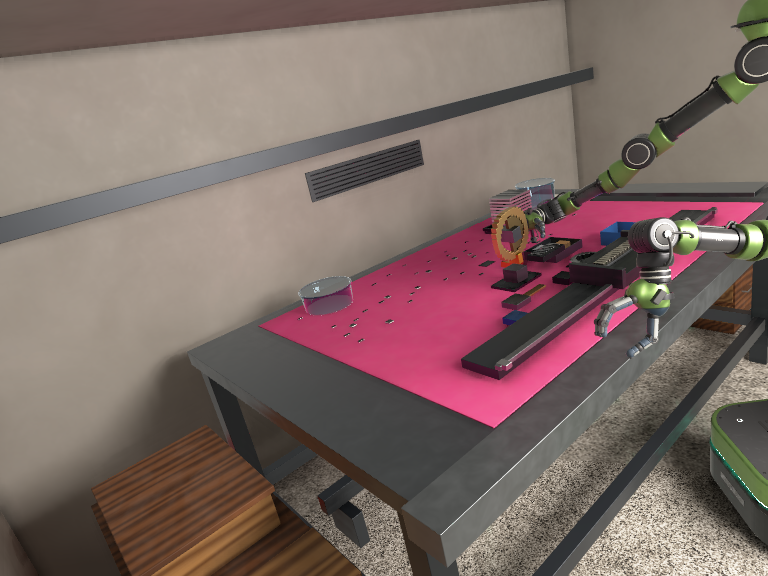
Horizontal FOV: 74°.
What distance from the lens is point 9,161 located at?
5.151ft

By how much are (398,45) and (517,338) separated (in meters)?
1.710

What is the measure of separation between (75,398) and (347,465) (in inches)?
47.12

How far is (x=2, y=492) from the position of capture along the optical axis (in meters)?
1.677

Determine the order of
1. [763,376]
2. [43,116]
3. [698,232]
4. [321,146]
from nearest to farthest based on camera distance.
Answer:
[698,232] < [43,116] < [321,146] < [763,376]

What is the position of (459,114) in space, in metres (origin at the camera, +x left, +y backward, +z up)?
(-0.373, -2.543, 0.858)

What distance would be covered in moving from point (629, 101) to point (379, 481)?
3.032 m

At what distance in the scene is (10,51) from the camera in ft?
4.849

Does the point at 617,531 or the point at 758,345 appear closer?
the point at 617,531

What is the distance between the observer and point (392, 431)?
114.7 centimetres

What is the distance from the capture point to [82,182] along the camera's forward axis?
1.700 m

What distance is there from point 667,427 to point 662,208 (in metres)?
0.952

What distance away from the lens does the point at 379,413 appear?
1.223m

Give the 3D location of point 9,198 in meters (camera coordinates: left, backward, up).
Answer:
(1.153, -1.583, 0.275)

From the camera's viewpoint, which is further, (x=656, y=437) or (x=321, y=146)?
(x=321, y=146)

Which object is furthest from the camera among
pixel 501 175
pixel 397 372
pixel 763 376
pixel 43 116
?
pixel 501 175

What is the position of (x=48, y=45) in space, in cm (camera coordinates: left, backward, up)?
(98.3, -150.6, 71.0)

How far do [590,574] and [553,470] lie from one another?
0.475 metres

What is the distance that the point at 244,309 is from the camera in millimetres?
2130

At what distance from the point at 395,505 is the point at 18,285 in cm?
140.6

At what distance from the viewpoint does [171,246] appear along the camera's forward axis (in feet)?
6.263

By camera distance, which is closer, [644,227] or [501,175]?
[644,227]

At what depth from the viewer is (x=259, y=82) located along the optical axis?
2037 millimetres
